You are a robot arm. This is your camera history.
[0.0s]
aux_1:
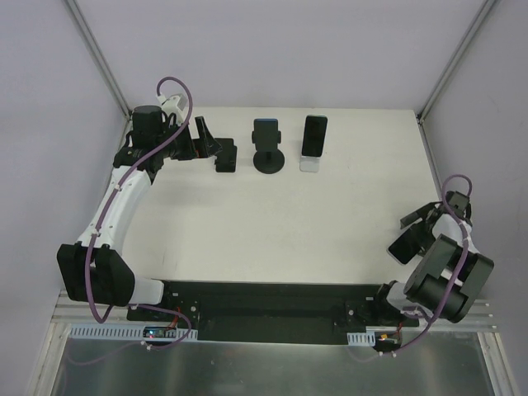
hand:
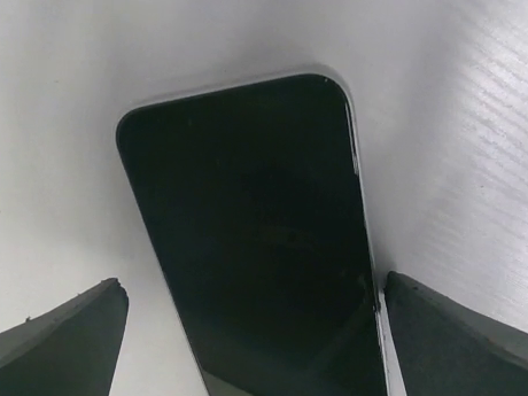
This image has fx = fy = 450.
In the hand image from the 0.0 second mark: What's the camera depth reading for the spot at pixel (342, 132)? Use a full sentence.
Looking through the camera, the spot at pixel (342, 132) is about 4.9 inches away.
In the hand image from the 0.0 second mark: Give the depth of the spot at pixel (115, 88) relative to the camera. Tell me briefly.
The depth of the spot at pixel (115, 88) is 5.3 inches.
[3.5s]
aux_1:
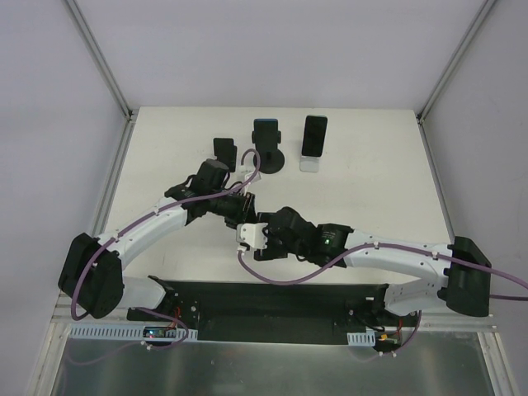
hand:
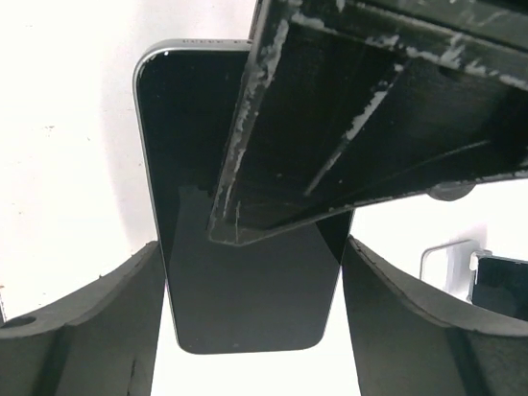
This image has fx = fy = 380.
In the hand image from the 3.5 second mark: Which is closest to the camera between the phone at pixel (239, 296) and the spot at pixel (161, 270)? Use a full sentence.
Of the phone at pixel (239, 296) and the spot at pixel (161, 270), the shallower in depth is the spot at pixel (161, 270).
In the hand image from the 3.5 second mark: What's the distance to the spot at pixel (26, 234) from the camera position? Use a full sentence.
The range from the camera to the spot at pixel (26, 234) is 8.6 inches.
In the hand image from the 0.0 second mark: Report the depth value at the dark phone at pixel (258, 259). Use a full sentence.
The estimated depth of the dark phone at pixel (258, 259) from the camera is 5.8 inches.
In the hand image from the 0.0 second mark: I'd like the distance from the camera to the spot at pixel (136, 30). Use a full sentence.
The camera is separated from the spot at pixel (136, 30) by 5.0 inches.
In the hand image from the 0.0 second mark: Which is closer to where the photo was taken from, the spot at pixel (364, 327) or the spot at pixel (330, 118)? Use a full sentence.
Out of the spot at pixel (364, 327) and the spot at pixel (330, 118), closest to the camera is the spot at pixel (330, 118).
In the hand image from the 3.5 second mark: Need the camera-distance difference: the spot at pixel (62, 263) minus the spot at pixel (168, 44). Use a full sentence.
Measured from the camera, the spot at pixel (62, 263) sits behind the spot at pixel (168, 44) by 5.1 inches.
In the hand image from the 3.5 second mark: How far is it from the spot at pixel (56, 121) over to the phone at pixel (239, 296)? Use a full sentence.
The distance from the spot at pixel (56, 121) to the phone at pixel (239, 296) is 6.1 inches.
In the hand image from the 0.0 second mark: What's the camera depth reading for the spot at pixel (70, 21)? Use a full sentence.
The distance between the lens and the spot at pixel (70, 21) is 5.1 inches.
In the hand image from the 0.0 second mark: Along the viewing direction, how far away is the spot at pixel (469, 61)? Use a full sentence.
The picture puts the spot at pixel (469, 61) at a depth of 4.6 inches.
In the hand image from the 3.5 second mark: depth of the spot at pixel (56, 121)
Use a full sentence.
Measured from the camera, the spot at pixel (56, 121) is 8.6 inches away.
